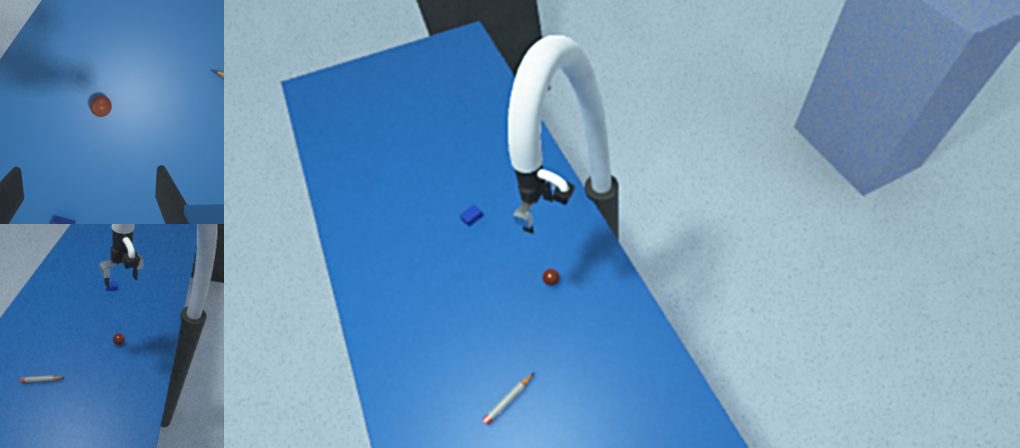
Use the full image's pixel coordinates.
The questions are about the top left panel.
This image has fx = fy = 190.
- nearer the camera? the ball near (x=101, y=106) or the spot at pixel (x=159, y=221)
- the ball near (x=101, y=106)
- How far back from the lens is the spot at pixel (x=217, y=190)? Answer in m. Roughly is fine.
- 0.43 m
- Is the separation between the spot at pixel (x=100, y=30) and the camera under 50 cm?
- yes
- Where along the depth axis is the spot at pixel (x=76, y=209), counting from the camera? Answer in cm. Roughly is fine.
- 42 cm
